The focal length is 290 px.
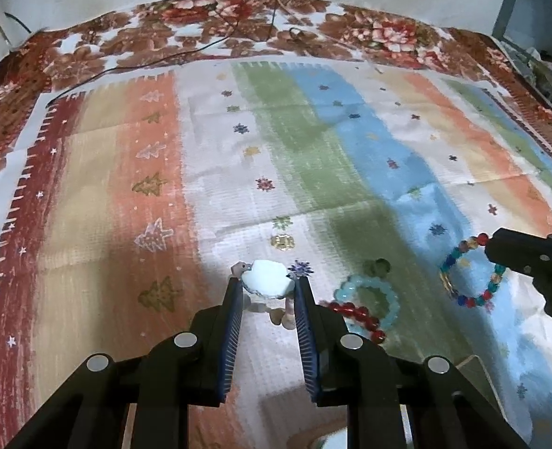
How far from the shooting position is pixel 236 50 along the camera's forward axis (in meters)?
0.574

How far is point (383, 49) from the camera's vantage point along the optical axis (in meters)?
0.727

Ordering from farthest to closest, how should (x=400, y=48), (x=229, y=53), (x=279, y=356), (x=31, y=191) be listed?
(x=400, y=48)
(x=229, y=53)
(x=31, y=191)
(x=279, y=356)

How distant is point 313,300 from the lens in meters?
0.101

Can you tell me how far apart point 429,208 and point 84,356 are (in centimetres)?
41.3

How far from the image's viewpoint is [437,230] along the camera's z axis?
0.319 metres

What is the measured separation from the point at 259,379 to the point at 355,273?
137 millimetres

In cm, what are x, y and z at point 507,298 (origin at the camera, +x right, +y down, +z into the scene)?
(27.6, 9.0, 25.6)

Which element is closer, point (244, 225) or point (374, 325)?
point (374, 325)

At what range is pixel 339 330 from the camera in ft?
0.282

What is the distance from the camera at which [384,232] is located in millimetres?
310

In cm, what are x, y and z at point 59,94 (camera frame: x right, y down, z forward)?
(-44.7, -26.7, 42.8)

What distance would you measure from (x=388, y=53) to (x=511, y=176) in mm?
526

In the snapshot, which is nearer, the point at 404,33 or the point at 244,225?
the point at 244,225

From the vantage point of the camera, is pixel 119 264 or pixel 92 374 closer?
pixel 92 374

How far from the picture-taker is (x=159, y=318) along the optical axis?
0.223 metres

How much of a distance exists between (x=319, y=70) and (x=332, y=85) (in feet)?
0.230

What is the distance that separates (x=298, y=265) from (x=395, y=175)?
0.658 feet

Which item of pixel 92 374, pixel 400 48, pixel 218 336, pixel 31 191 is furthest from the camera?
pixel 400 48

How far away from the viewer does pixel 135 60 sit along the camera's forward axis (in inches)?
20.45

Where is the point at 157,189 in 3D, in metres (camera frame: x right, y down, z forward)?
(-0.134, -0.039, 0.308)

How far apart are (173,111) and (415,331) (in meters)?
0.438

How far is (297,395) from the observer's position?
198 millimetres
